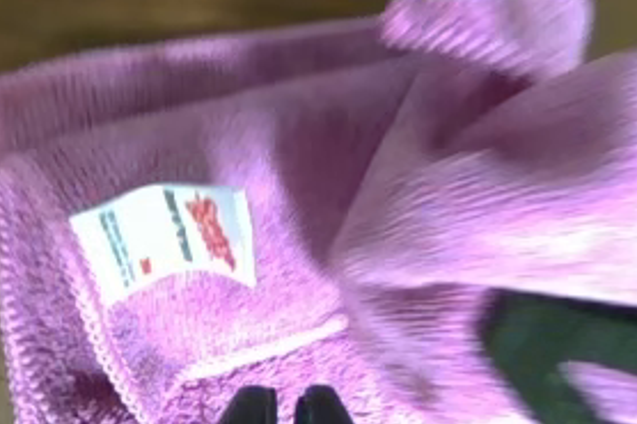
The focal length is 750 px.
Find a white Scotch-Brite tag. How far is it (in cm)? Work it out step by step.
Pixel: (170, 228)
Edge pixels: (84, 250), (250, 229)
Size in the image = √((250 − 84)² + (250 − 229)²) = 167 px
Real size ≈ 3.3 cm
Depth = focal length × real size ÷ size in the image = 750 × 3.3 ÷ 167 = 14.8 cm
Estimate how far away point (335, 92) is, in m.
0.17
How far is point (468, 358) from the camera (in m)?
0.12
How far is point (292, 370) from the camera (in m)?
0.16
